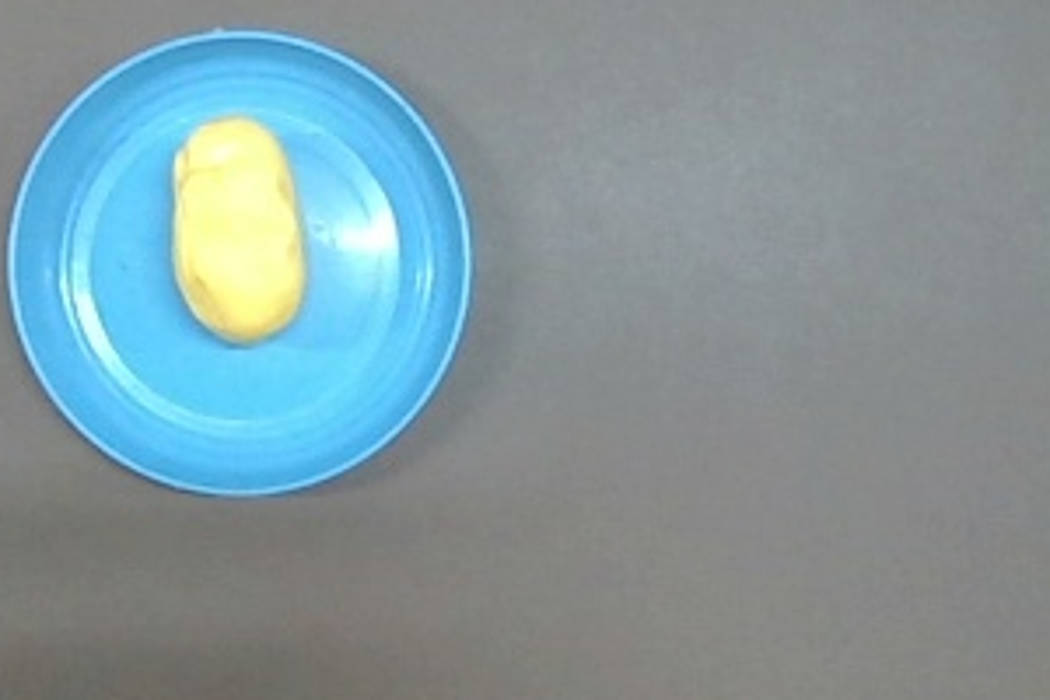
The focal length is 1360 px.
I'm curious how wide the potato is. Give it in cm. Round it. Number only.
5
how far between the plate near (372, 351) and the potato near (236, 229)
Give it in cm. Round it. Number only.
8
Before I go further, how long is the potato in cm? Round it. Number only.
9
